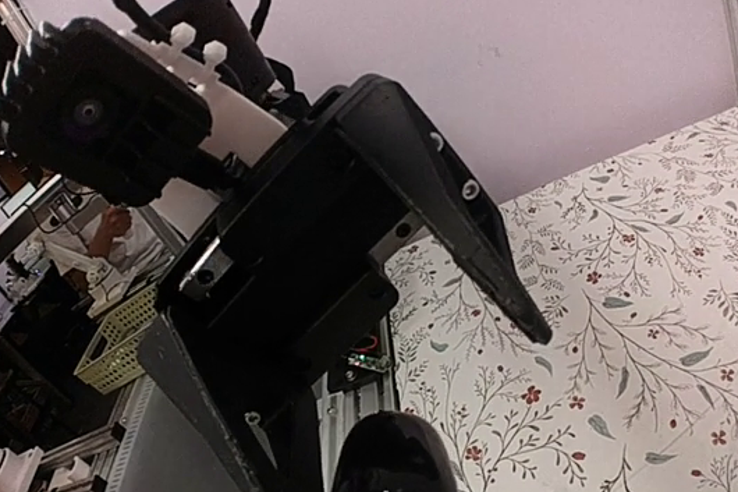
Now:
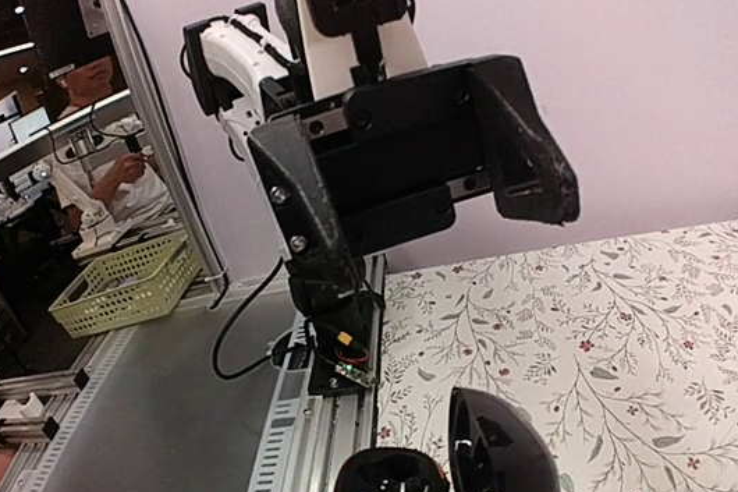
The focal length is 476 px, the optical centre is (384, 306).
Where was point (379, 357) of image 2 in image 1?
[391, 339]
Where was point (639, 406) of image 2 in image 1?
[660, 327]
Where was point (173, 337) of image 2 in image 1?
hidden
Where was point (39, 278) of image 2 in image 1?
[69, 344]
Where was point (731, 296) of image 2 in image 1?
[733, 191]
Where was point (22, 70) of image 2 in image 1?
[0, 153]
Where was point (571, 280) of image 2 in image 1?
[566, 215]
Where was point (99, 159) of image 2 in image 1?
[83, 219]
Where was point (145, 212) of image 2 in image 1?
[147, 256]
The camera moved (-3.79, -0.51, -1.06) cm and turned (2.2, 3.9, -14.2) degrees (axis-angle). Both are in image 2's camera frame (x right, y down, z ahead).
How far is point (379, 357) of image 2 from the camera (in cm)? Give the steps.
Match in image 1: (391, 339)
Lens distortion: small
Without the rotation = (391, 339) rotated by (-2.2, -3.9, 14.2) degrees = (348, 354)
Disparity in x = 348 - 379 = -31 px
Pixels from centre = 348 - 384 = -36 px
Depth = (focal length * move right - pixels from centre * move ahead) / disparity = (476 * (-3.79) - (-36) * (-1.06)) / (-31) = (-1804.04 - 38.16) / (-31) = -1842.2 / (-31) = 59.4 cm
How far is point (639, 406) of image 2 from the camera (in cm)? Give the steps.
Match in image 1: (660, 327)
Lens distortion: too large to triangulate
Depth by eye ~ 42.9 cm
